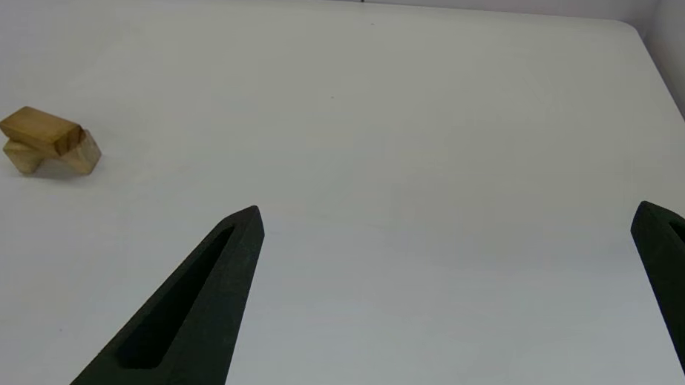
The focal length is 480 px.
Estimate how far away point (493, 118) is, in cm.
51.8
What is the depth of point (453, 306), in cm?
35.2
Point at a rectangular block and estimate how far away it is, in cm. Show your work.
Position in the image: (33, 127)
Edges: (4, 119), (76, 144)
Span in the image = √((76 - 4)² + (144 - 119)²) = 76 px
Physical span ≈ 6.3 cm
Distance = focal length · physical span / span in the image = 480 · 6.3 / 76 = 39.8 cm
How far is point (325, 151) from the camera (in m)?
0.467
